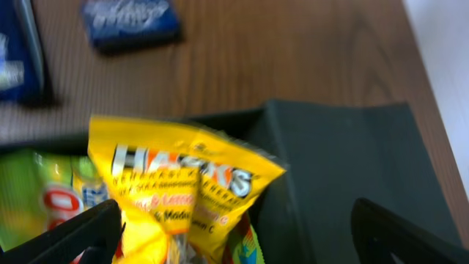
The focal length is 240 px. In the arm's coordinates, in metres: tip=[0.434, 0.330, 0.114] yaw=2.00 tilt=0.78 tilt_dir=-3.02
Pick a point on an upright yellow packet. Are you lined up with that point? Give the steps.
Upright yellow packet: pixel (176, 191)
Going straight down, the gripper lands at: (203, 213)
Error right in the image ~ -0.019 m
Error up in the image ~ 0.013 m
Image right, in the arm's axes = (cos(yaw), sin(yaw)) = (cos(2.00), sin(2.00)) = (-0.416, 0.909)
Image up, in the arm's axes = (-sin(yaw), cos(yaw)) = (-0.909, -0.416)
Move = error right * image right + error up * image up = -0.019 * (-0.416, 0.909) + 0.013 * (-0.909, -0.416) = (-0.004, -0.023) m
New position = tip + move = (0.434, 0.330) + (-0.004, -0.023) = (0.430, 0.307) m
Distance to move = sqrt((-0.004)**2 + (-0.023)**2) = 0.023 m
Lined up (within 0.02 m)? 0.023 >= 0.02, so no
